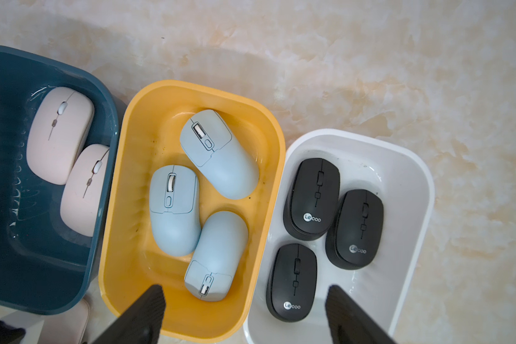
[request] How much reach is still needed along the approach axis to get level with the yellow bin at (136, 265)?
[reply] The yellow bin at (136, 265) is 13.7 cm ahead.
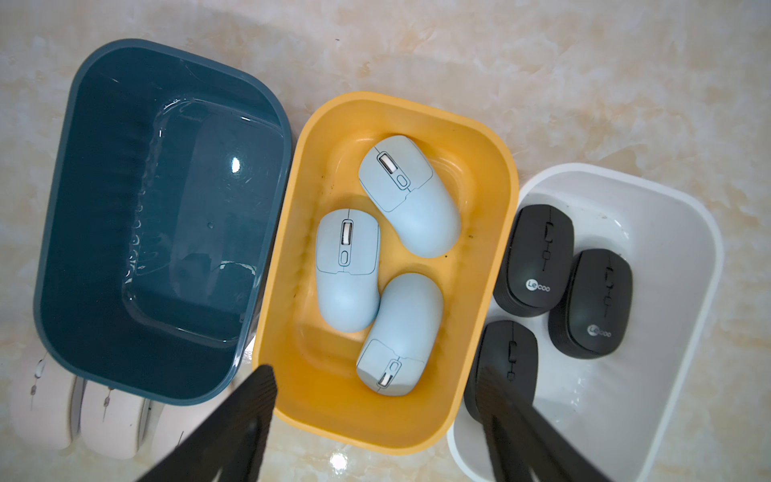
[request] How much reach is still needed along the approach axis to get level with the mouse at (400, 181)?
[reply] The mouse at (400, 181) is 15.2 cm ahead.
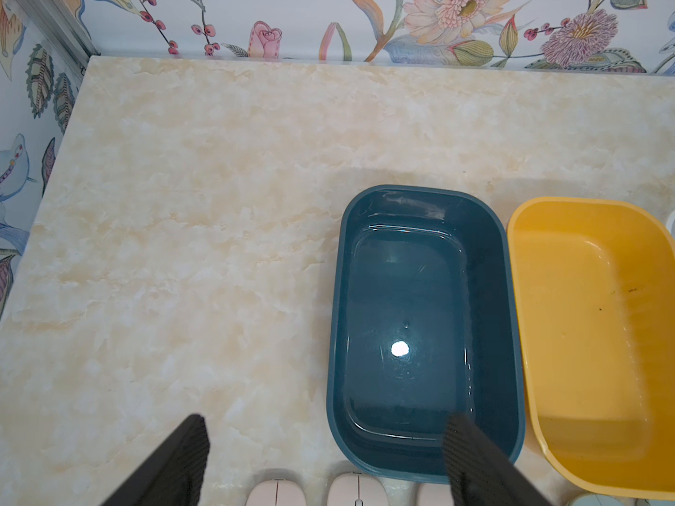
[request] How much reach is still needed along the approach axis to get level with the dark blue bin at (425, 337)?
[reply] The dark blue bin at (425, 337) is 20.5 cm ahead.
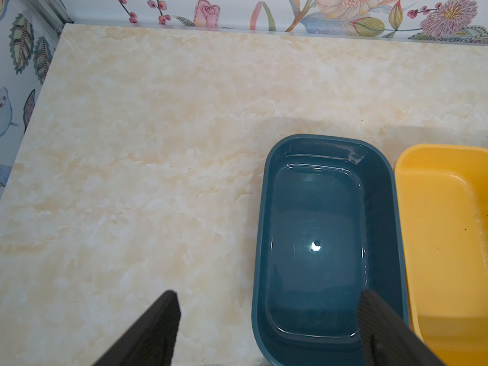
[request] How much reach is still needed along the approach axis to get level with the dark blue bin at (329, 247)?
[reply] The dark blue bin at (329, 247) is 18.8 cm ahead.
